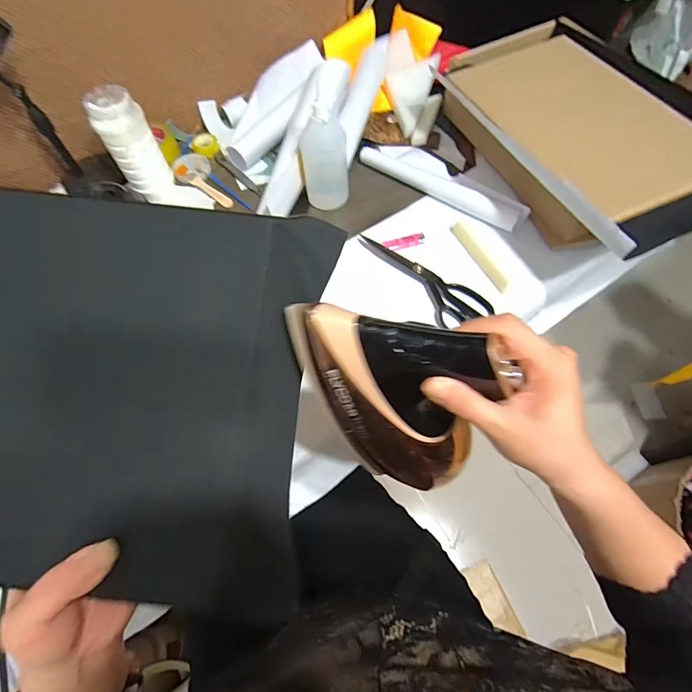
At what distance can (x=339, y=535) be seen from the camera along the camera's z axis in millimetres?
523

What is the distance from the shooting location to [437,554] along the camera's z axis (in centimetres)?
56.5

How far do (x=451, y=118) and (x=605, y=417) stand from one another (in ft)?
3.45

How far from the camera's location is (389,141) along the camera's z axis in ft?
2.55

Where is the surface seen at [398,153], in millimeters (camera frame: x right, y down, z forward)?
(101, -373, 737)

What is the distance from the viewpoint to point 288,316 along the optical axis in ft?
0.84

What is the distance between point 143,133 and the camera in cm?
63.7

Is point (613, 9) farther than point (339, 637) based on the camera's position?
Yes

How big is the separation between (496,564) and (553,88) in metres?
1.22

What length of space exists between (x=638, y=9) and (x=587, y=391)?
115.2 cm

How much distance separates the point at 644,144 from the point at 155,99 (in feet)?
2.84

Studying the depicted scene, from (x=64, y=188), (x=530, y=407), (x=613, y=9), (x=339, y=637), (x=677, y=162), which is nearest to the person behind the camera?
(x=530, y=407)

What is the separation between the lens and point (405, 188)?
71.8 centimetres

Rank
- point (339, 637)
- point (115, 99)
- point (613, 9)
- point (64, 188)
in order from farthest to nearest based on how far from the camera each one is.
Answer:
point (613, 9) > point (64, 188) > point (115, 99) > point (339, 637)

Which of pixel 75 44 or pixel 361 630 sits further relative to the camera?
pixel 75 44

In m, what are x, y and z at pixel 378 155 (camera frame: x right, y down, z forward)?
(0.064, -0.370, 0.737)

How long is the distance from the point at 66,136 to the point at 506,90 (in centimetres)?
81.9

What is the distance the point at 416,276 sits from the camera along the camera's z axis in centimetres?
60.8

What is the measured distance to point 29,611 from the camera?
203 millimetres

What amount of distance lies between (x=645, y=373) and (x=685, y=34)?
1024 millimetres

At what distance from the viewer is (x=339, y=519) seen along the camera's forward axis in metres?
0.53

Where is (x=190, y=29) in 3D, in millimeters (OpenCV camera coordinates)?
(-290, -592, 711)

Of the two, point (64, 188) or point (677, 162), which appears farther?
point (64, 188)
